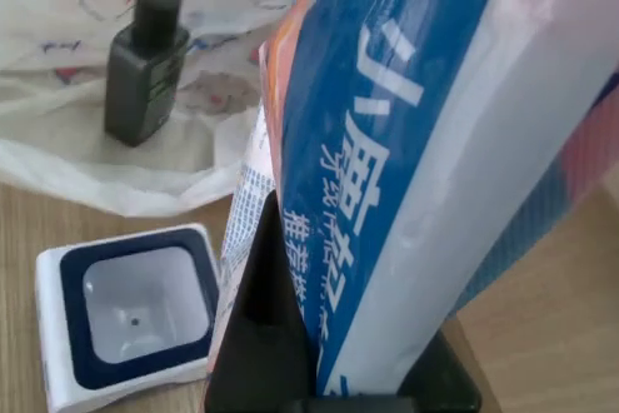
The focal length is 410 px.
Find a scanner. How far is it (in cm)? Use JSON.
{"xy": [133, 312], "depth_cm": 24.6}
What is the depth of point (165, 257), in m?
0.267
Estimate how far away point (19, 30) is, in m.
0.327
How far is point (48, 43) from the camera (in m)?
0.350
